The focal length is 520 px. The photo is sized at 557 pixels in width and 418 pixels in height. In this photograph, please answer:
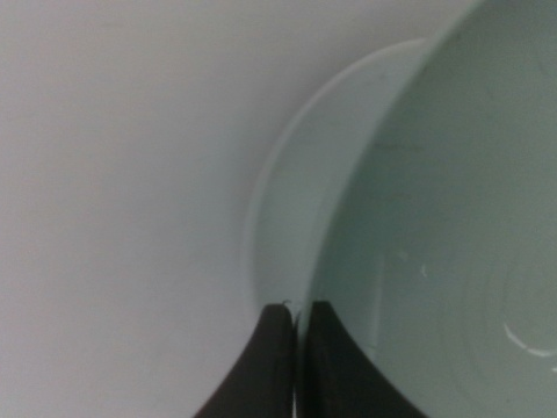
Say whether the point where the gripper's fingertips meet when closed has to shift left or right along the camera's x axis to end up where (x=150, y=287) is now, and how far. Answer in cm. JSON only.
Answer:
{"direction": "left", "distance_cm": 6.1}

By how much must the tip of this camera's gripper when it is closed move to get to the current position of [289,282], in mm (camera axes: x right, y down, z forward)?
(1, 3, 126)

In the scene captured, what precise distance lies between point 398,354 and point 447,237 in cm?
3.5

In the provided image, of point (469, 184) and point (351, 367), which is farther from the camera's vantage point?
point (469, 184)

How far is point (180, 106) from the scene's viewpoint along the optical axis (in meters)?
0.232

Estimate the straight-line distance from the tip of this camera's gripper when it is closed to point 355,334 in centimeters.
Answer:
2.5

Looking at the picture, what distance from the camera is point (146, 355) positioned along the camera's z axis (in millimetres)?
237

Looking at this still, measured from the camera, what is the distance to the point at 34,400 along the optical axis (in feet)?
0.742

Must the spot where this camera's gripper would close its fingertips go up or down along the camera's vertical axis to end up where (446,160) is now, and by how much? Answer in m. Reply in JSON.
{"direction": "up", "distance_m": 0.043}

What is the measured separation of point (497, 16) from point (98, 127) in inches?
6.36

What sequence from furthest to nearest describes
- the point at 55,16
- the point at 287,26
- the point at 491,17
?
the point at 287,26, the point at 55,16, the point at 491,17

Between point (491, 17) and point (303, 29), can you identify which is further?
point (303, 29)

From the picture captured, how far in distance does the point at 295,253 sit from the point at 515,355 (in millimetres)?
116

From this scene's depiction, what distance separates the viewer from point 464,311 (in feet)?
0.468

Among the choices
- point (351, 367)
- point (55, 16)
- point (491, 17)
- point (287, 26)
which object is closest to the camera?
point (351, 367)

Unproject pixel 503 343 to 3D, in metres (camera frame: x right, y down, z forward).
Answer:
(0.062, 0.037, 0.147)

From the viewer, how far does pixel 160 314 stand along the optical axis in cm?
23.7

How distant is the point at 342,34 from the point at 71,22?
0.121 meters

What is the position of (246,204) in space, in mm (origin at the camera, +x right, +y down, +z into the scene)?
(-15, -2, 242)

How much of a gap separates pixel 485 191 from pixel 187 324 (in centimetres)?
15.3

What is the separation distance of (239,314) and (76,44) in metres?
0.137

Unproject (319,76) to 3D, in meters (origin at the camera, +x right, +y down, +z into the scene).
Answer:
(0.020, -0.063, 0.250)

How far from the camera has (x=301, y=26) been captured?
24.5cm

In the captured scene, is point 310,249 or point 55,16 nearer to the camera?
point 55,16

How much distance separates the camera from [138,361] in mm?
237

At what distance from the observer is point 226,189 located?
239 mm

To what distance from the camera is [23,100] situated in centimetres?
21.4
